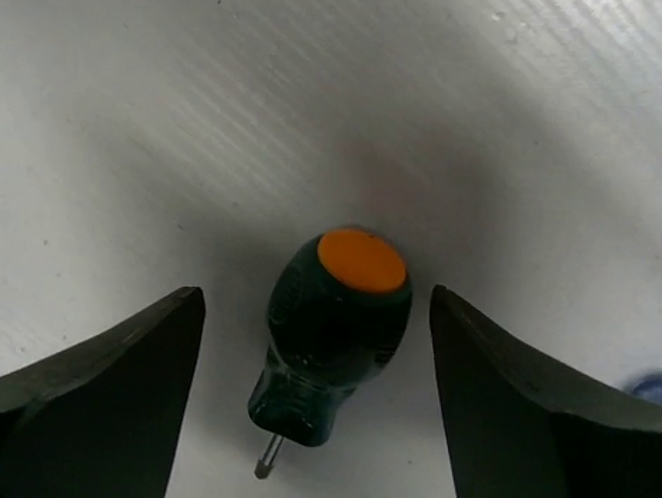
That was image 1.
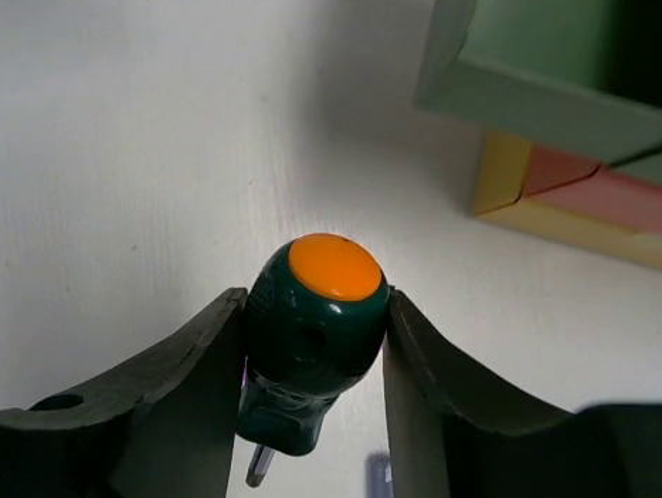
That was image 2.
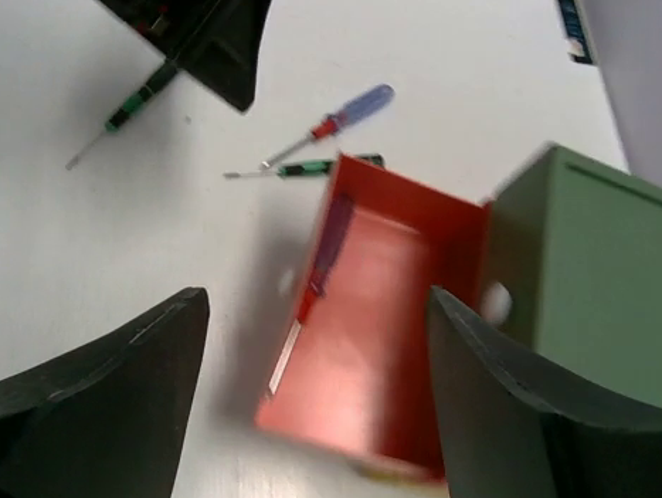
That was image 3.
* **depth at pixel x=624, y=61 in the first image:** 0.121 m
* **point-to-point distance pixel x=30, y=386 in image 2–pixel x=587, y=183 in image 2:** 0.333 m
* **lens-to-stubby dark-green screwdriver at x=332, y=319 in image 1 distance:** 0.124 m
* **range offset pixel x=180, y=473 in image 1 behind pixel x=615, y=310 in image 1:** 0.054 m
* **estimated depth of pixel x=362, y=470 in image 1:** 0.184 m
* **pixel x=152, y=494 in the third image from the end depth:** 0.114 m
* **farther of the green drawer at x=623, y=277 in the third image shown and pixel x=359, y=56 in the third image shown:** pixel x=359, y=56 in the third image shown
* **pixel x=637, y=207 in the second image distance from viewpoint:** 0.282 m
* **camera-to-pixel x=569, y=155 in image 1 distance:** 0.132 m
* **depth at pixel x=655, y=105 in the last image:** 0.608 m
